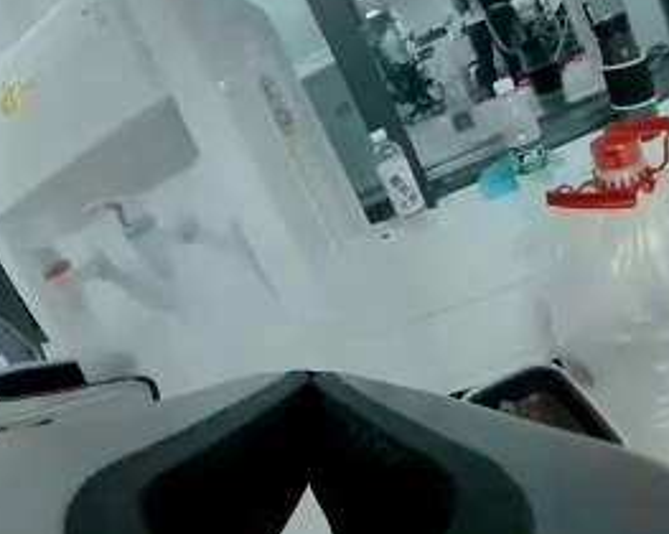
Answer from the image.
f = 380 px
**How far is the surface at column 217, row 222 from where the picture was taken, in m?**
0.288

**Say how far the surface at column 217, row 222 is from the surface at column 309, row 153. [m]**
0.137

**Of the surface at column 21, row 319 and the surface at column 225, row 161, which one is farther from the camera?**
surface at column 21, row 319

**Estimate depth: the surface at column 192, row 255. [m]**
0.306

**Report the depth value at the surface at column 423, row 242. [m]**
0.757

